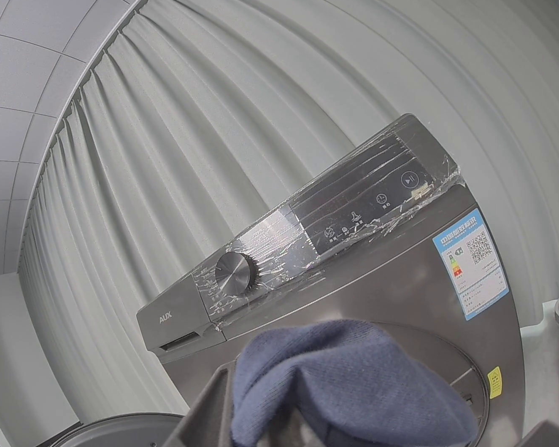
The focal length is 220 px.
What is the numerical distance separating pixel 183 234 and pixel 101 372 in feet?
5.54

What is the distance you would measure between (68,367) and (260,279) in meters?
3.16

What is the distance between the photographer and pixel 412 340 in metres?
0.23

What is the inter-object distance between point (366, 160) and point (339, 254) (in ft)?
0.36

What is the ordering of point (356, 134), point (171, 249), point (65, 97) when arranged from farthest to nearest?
point (65, 97), point (171, 249), point (356, 134)

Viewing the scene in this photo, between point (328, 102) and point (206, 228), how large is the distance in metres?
0.71

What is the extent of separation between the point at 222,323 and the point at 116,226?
3.866 feet

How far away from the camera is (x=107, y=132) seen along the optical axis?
1145 millimetres

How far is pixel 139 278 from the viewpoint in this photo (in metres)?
1.02

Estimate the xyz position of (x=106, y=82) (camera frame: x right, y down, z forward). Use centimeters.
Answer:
(-122.0, -111.7, 118.3)

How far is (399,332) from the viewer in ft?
0.77

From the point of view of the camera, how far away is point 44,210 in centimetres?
154.6

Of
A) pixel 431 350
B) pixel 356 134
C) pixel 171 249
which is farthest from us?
pixel 171 249

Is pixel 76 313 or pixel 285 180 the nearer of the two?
pixel 285 180

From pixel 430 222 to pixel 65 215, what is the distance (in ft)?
7.33

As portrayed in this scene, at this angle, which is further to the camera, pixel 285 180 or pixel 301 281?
pixel 285 180

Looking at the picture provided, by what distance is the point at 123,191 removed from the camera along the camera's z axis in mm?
1059

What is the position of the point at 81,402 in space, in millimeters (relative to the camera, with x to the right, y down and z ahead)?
(-2393, 2220, 1443)

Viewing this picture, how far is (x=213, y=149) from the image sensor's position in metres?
0.92

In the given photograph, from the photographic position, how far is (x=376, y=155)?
242 millimetres

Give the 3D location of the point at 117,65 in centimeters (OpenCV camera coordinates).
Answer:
(-114.4, -125.5, 118.3)

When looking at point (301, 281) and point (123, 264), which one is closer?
point (301, 281)

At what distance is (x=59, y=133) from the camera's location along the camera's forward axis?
144.5 centimetres
